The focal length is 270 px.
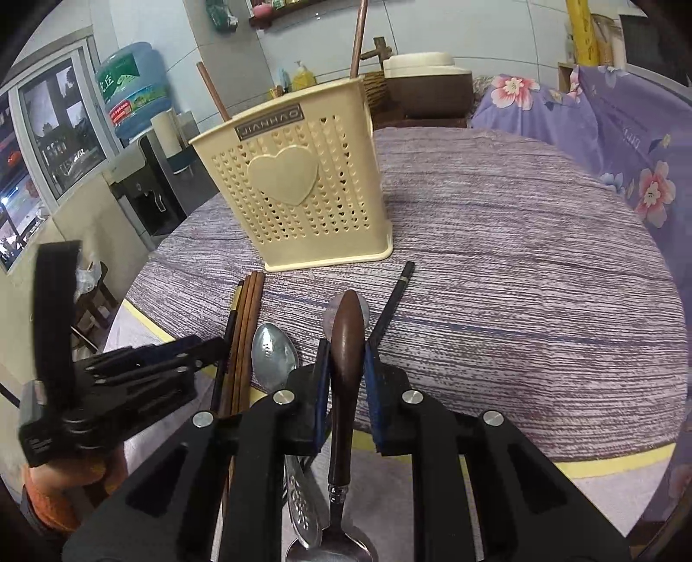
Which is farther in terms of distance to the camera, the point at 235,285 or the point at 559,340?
the point at 235,285

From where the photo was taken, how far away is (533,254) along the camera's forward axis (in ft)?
0.63

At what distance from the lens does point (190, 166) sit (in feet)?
2.57

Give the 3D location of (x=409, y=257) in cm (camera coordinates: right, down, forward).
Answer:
(5.5, -1.9, 23.2)

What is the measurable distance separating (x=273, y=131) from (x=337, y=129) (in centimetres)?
4.6

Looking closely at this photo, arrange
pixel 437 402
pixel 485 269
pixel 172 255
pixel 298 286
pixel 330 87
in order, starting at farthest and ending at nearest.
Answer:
1. pixel 172 255
2. pixel 298 286
3. pixel 485 269
4. pixel 330 87
5. pixel 437 402

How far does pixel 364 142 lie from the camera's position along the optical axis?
6.54 inches

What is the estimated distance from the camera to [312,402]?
2.96 inches

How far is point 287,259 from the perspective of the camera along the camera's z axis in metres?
0.26

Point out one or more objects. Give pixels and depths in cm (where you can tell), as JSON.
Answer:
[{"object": "wooden-handled spoon", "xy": [346, 337], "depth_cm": 11.0}, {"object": "cream perforated utensil holder", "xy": [299, 194], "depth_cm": 19.9}, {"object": "flowered purple sheet", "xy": [626, 143]}]

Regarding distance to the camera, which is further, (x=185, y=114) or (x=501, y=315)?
(x=185, y=114)

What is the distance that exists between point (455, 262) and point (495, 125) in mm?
545

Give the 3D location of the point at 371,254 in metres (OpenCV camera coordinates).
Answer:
(0.022, -0.022, 0.241)

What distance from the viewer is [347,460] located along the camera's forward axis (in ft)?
0.35

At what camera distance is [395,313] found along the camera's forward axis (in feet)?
0.64

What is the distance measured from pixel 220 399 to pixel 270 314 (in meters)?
0.09

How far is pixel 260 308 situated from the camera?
0.24 m

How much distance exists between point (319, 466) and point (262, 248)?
19.8cm
